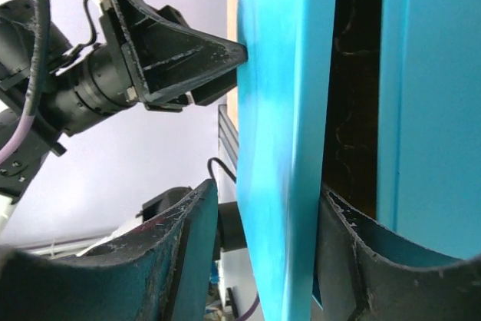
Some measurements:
The lid @ 286,107 lies roughly 4 cm from the fingertips.
